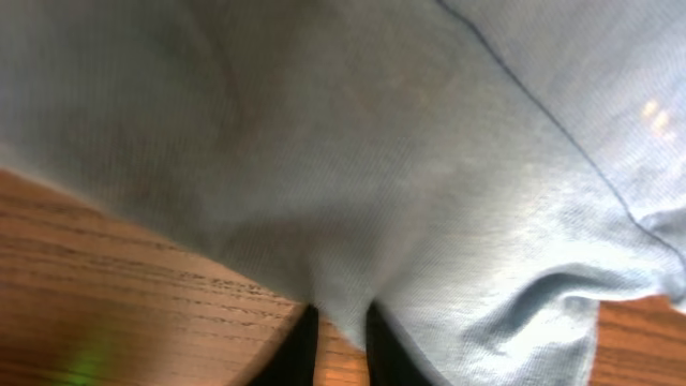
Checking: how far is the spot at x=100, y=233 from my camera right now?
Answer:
0.081 m.
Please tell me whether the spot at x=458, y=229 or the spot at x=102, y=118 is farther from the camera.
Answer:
The spot at x=458, y=229.
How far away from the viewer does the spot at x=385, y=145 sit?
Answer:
0.076 m.
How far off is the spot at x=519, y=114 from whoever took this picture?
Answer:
0.076 m.
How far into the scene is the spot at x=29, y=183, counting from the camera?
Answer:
0.073 m.
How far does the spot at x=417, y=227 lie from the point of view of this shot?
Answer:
0.089 m.
